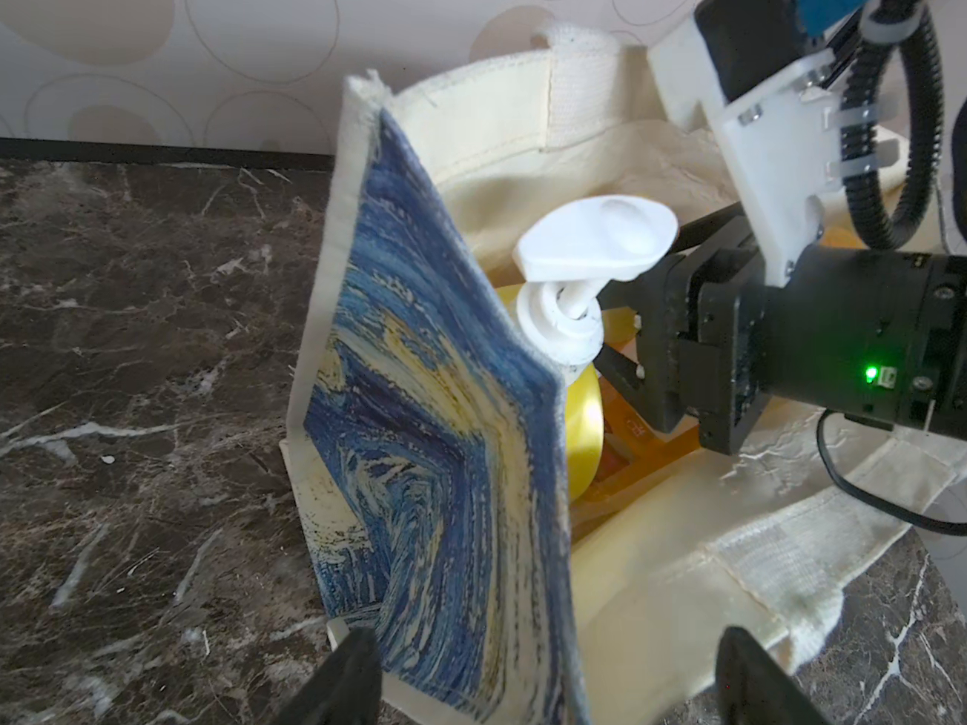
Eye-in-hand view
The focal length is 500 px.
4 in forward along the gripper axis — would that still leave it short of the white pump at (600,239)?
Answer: No
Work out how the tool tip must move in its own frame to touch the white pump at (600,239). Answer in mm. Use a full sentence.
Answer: The gripper should go 14 mm to the right, 58 mm up and 71 mm forward.
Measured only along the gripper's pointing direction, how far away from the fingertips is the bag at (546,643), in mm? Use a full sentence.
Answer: Along the tool axis, the bag at (546,643) sits beyond the tool tip by 5 mm.
